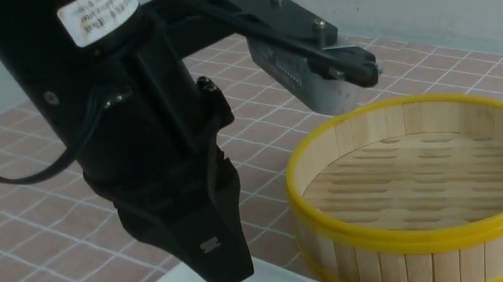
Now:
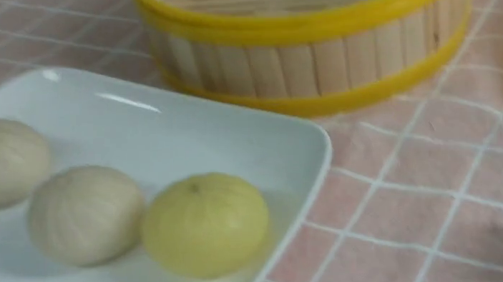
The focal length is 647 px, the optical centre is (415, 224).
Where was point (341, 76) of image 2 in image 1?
[456, 280]
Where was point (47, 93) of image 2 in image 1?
hidden
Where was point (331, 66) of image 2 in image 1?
[448, 273]
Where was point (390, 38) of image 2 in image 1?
[500, 253]
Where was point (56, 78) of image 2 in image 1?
hidden
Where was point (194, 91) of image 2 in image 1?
[331, 278]
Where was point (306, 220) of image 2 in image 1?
out of view
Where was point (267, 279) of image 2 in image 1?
out of view
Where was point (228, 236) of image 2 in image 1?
out of view
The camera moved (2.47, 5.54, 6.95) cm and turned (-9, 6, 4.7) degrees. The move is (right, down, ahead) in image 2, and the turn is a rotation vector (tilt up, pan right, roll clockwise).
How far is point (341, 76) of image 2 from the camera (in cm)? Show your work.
Match in image 1: (456, 280)
Lens distortion: small
With the camera's turn undone = (456, 280) rotated by (9, -6, -4.7) degrees = (388, 177)
Shift in y = 177 - 76 = 101 px
Pixels from centre = 177 - 224 = -47 px
Depth = (focal length * move down - pixels from centre * move ahead) / shift = (647 * 5.54 - (-47) * 6.95) / 101 = (3584.38 - (-326.65)) / 101 = 3911.03 / 101 = 38.7 cm
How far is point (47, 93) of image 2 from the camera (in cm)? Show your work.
Match in image 1: hidden, so can't triangulate
Depth by eye ~ 40.3 cm
